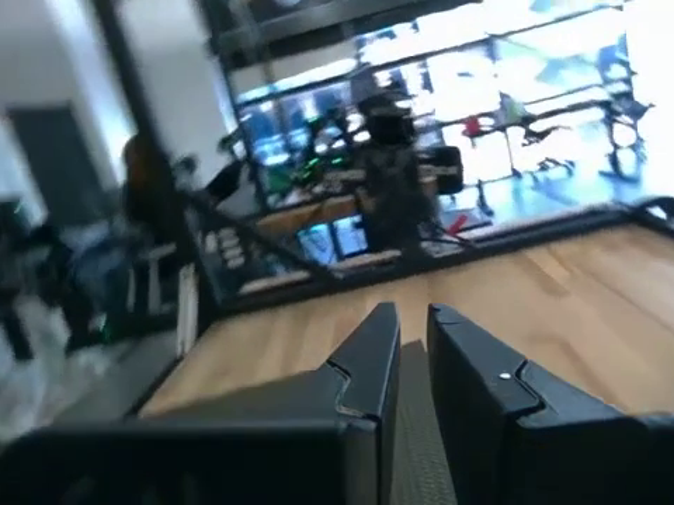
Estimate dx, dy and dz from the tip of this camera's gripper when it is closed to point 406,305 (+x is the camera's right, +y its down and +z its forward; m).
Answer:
(0.080, 0.057, 0.543)

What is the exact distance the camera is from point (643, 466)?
35mm

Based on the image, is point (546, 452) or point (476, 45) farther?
point (476, 45)

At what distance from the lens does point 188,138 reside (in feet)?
11.712

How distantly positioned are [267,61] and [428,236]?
352.9cm

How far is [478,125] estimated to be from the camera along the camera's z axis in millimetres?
3916

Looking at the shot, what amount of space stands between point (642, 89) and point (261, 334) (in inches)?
168.31

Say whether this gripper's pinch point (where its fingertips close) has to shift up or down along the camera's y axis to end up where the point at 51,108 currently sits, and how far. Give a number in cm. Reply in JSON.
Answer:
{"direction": "up", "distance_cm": 91.6}

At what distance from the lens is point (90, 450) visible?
35 mm

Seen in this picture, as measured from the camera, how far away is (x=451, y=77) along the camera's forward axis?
3840 millimetres

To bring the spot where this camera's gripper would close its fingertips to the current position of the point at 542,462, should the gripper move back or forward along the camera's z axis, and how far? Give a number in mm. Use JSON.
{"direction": "back", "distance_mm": 57}

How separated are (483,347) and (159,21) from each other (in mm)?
3984

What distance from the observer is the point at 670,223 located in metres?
0.630

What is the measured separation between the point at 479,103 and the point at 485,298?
369.7 centimetres

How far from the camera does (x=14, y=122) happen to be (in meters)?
2.626

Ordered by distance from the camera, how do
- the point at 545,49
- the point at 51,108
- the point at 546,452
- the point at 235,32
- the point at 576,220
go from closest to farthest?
1. the point at 546,452
2. the point at 576,220
3. the point at 51,108
4. the point at 235,32
5. the point at 545,49

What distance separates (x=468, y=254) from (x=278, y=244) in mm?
320

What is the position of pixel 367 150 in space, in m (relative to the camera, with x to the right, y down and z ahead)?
(0.040, -0.132, 0.593)

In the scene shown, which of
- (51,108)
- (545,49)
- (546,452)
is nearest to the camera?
(546,452)

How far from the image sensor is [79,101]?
326.7cm

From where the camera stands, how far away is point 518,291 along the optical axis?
1.924 ft

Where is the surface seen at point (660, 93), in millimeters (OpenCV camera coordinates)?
(2725, -1345, 3587)

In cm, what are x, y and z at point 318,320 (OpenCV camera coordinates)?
(-2.7, 10.1, 68.8)

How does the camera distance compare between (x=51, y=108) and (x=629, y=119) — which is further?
(x=629, y=119)

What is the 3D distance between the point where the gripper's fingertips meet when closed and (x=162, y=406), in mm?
538

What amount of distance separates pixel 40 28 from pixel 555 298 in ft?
12.211

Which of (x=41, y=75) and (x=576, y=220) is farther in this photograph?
(x=41, y=75)
